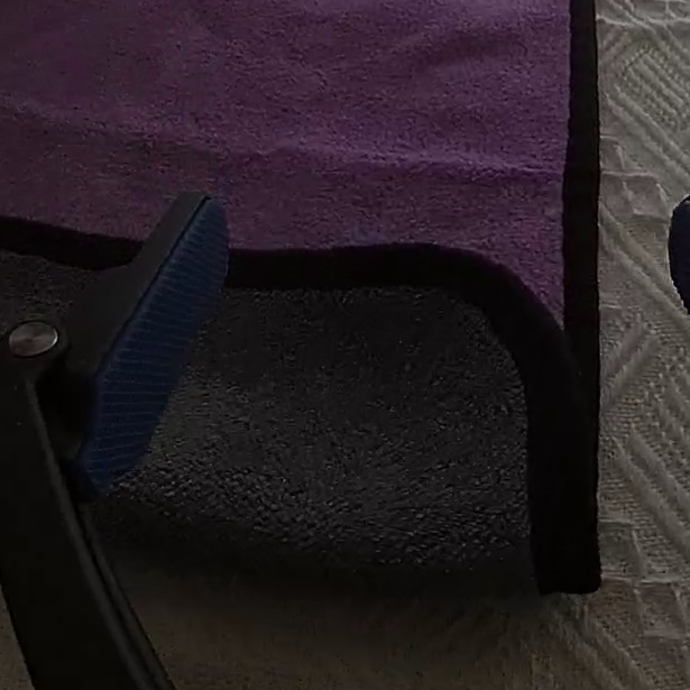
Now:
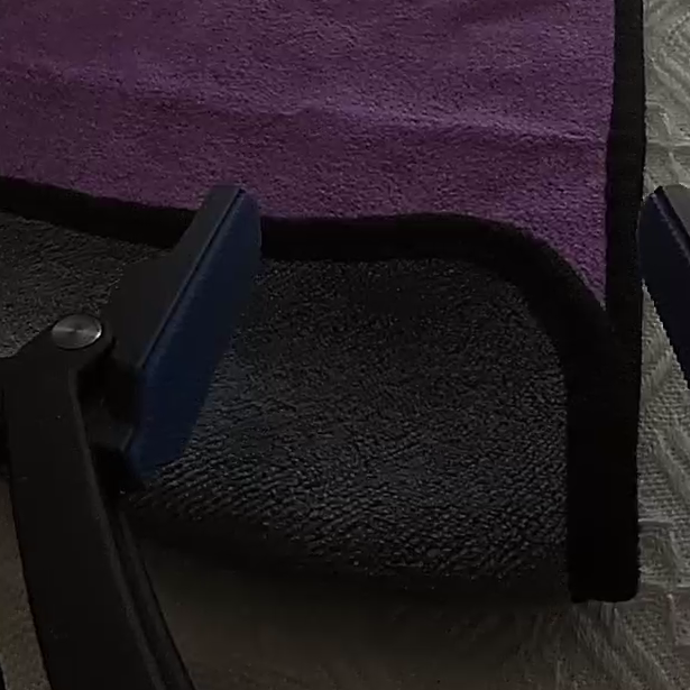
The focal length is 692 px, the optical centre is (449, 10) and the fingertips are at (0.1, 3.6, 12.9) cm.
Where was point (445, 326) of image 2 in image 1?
[414, 345]
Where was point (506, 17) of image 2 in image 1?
[468, 58]
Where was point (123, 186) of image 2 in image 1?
[110, 223]
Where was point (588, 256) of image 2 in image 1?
[546, 279]
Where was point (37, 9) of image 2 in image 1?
[21, 54]
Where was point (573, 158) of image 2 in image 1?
[532, 190]
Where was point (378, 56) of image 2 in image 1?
[347, 98]
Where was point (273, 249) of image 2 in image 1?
[252, 278]
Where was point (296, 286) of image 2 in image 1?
[276, 313]
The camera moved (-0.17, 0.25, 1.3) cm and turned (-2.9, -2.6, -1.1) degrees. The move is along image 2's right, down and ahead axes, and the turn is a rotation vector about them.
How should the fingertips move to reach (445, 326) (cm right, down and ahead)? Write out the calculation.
Match in image 1: (414, 345)
Lens distortion: too large to triangulate
Depth by eye ≈ 13.0 cm
Right of the camera ≈ -0.1 cm
Down from the camera ≈ 6.4 cm
From the fingertips = (right, down, depth) - fingertips = (-0.1, 6.4, 13.0) - (0.1, 3.6, 12.9) = (-0.2, 2.8, 0.1) cm
If I closed now, would that point be between the fingertips? no
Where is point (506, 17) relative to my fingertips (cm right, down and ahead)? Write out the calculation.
Match in image 1: (468, 58)
Lens distortion: small
Corrected for the turn = (468, 58) rotated by (2.9, 2.6, 1.1) degrees = (499, 24)
Disparity in x = 499 - 506 = -7 px, too small to triangulate
Depth by eye ≈ 20.4 cm
Right of the camera = (x - centre x) * depth / focal length = (506 - 449) * 20.4 / 692 = 1.7 cm
Down from the camera = (y - centre y) * depth / focal length = (17 - 10) * 20.4 / 692 = 0.2 cm
From the fingertips = (right, down, depth) - fingertips = (1.7, 0.2, 20.4) - (0.1, 3.6, 12.9) = (1.6, -3.4, 7.5) cm
If I closed now, would that point be between the fingertips? no
